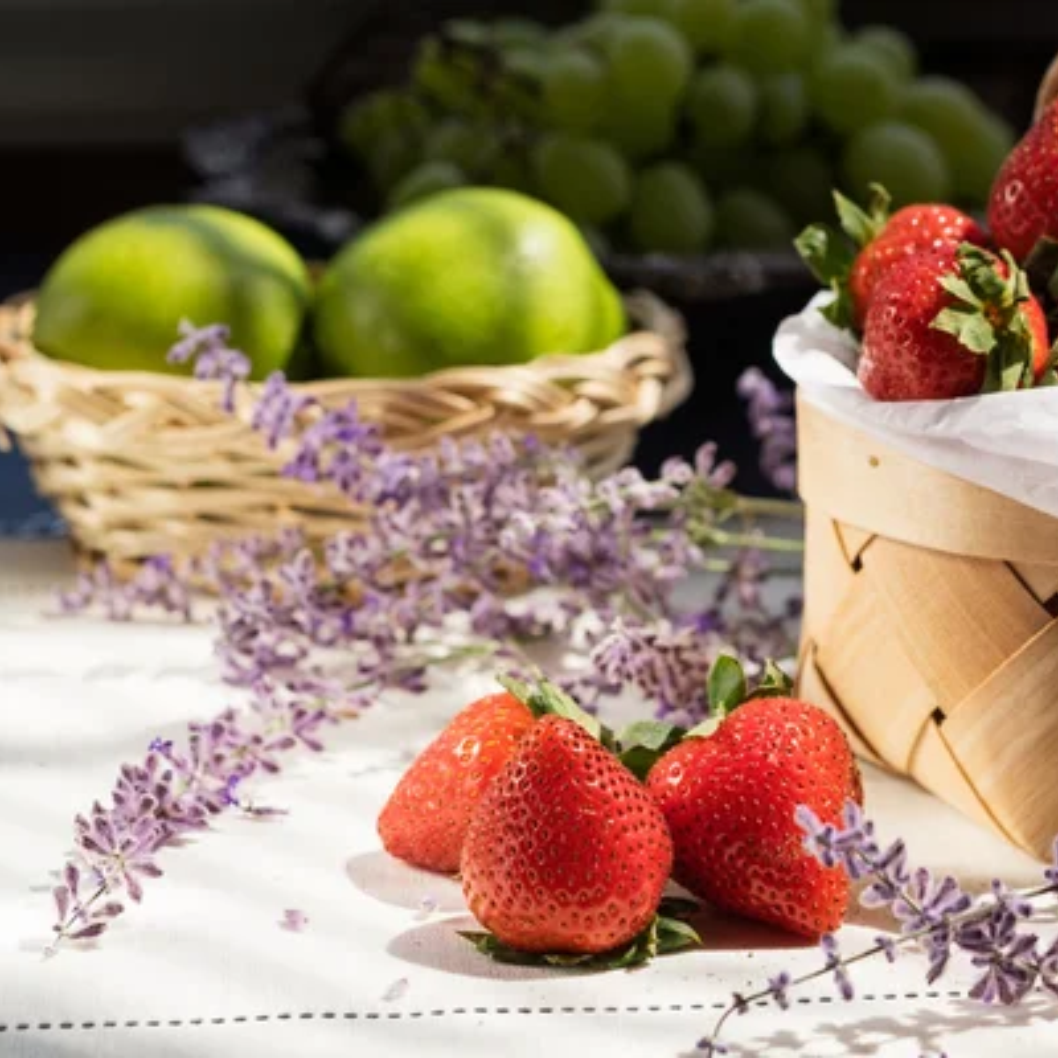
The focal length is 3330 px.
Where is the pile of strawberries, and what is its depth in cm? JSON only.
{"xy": [628, 818], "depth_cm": 57.7}
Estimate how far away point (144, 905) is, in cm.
61.3
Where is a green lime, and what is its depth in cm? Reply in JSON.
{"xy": [464, 289], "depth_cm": 78.8}
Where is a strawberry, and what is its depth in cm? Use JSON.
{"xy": [757, 808], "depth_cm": 59.1}
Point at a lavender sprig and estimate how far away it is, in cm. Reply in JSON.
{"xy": [416, 601], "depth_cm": 73.2}
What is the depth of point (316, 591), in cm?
74.1
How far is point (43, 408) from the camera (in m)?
0.772
